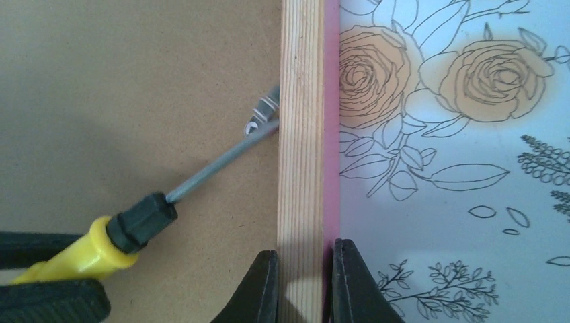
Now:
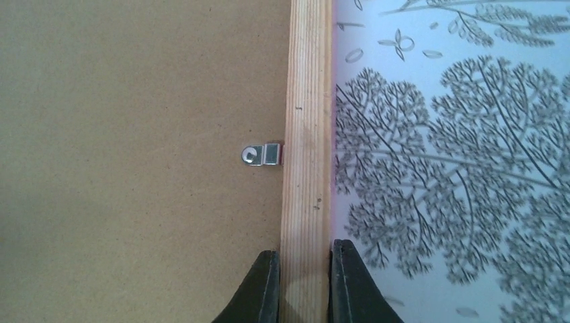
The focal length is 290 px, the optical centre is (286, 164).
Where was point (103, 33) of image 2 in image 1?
out of view
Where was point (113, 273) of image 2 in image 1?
out of view
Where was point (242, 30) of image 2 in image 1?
out of view
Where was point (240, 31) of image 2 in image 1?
out of view
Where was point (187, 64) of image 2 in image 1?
out of view
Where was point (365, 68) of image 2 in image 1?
out of view
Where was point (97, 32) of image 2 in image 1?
out of view
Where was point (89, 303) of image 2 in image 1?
out of view
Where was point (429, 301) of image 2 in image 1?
out of view
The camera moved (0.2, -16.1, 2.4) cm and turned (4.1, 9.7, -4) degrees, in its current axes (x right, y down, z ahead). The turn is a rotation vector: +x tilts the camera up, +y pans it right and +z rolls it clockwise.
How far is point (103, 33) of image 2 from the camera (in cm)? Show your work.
In image 1: out of view, so can't triangulate
Depth by eye ≈ 15.0 cm
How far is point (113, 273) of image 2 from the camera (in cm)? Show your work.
In image 1: out of view, so can't triangulate
Depth by eye ≈ 12.1 cm
